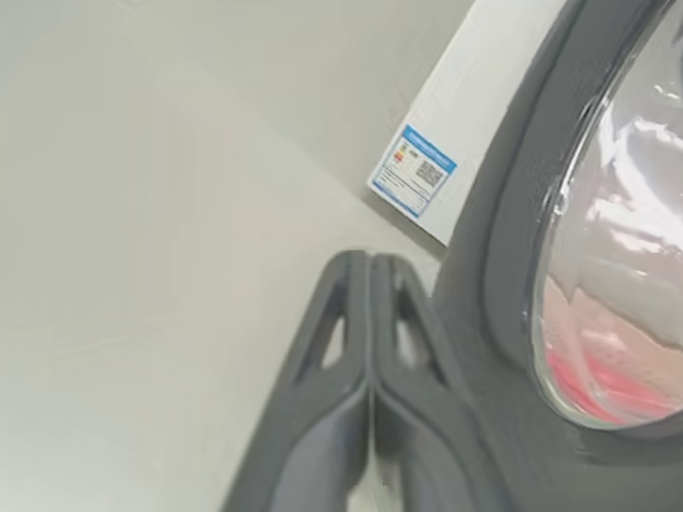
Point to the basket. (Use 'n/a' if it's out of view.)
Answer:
n/a
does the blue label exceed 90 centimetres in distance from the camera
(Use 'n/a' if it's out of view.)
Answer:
no
